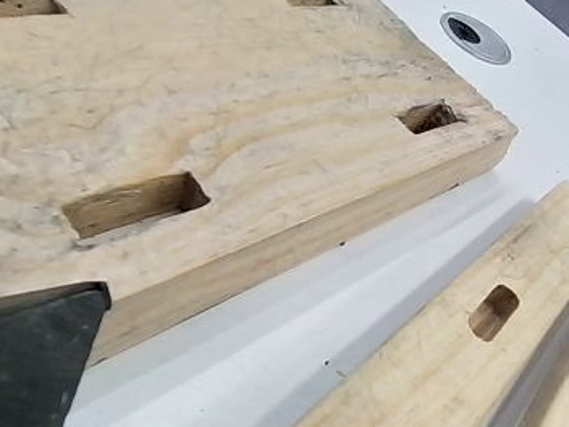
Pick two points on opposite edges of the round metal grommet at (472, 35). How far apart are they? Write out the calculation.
Physical size ≈ 5.8 cm
Opposite edges: (442, 15), (510, 60)
Apparent size = sqrt((510 - 442)^2 + (60 - 15)^2) = 82 px
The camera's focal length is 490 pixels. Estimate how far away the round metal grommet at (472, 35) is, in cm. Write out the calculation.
Depth = focal length * physical size / apparent size = 490 * 5.8 / 82 = 34.7 cm
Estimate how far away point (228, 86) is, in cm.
17.3
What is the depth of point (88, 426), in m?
0.12
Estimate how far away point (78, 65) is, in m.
0.15
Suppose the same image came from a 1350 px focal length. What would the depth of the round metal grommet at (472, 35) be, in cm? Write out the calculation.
Depth = focal length * physical size / apparent size = 1350 * 5.8 / 82 = 95.5 cm
